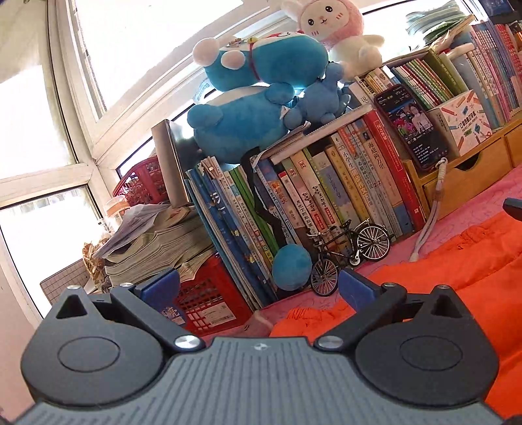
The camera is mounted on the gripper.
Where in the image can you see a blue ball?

[292, 266]

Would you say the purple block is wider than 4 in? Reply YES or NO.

Not in this picture

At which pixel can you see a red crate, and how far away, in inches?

[208, 294], 17 in

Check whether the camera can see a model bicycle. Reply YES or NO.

YES

